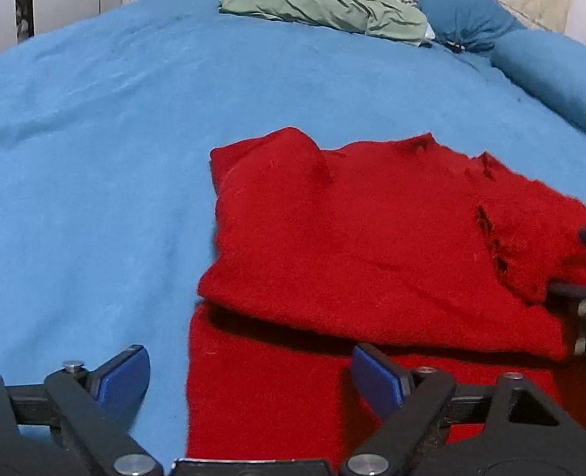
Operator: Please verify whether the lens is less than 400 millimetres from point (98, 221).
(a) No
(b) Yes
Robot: (b) Yes
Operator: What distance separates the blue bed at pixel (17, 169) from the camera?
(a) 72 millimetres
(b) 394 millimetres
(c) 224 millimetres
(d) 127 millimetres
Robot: (c) 224 millimetres
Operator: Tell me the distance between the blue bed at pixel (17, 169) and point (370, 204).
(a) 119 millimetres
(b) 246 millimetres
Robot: (b) 246 millimetres
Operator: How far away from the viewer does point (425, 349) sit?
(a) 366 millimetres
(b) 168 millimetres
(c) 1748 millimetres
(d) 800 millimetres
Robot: (b) 168 millimetres
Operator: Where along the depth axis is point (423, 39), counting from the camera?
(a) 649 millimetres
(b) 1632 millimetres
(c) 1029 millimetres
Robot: (c) 1029 millimetres
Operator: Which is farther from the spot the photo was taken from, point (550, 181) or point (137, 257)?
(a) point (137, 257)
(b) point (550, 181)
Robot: (b) point (550, 181)
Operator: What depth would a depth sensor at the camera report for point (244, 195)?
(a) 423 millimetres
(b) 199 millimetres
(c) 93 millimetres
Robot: (b) 199 millimetres
